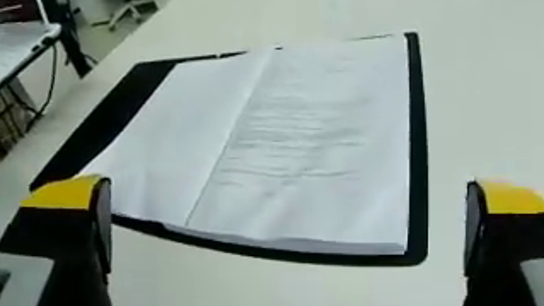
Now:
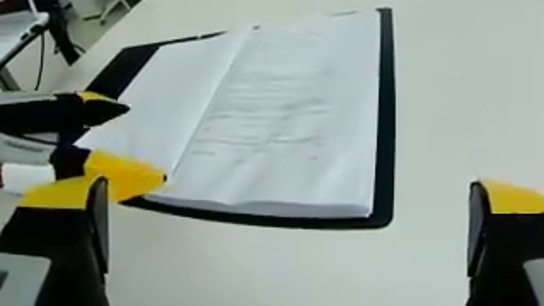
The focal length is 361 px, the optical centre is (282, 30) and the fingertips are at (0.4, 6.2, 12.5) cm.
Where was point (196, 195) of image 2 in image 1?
[223, 228]
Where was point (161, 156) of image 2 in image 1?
[182, 185]
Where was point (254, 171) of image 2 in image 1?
[285, 206]
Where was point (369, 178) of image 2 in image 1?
[404, 214]
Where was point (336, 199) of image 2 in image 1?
[373, 238]
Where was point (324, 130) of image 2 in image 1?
[358, 164]
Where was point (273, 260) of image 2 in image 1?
[307, 298]
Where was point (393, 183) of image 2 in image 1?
[426, 219]
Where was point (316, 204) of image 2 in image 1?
[352, 242]
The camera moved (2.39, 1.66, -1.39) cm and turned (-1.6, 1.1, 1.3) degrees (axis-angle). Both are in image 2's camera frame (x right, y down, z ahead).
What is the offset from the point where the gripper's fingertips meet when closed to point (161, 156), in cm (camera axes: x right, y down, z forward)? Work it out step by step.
In image 1: (182, 185)
Lens distortion: too large to triangulate
Depth ~ 34.2 cm
Right of the camera ~ -12.5 cm
Down from the camera ~ 13.0 cm
Offset = (right, down, depth) - fingertips = (-12.5, 13.0, 34.2) - (0.4, 6.2, 12.5) = (-12.9, 6.8, 21.7) cm
Would the fingertips close on that exact spot? no
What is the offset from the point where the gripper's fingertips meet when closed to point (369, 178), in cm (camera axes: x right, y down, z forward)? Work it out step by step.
In image 1: (404, 214)
Lens distortion: too large to triangulate
Depth ~ 25.1 cm
Right of the camera ~ 6.6 cm
Down from the camera ~ 11.2 cm
Offset = (right, down, depth) - fingertips = (6.6, 11.2, 25.1) - (0.4, 6.2, 12.5) = (6.2, 5.0, 12.6) cm
Would the fingertips close on that exact spot? no
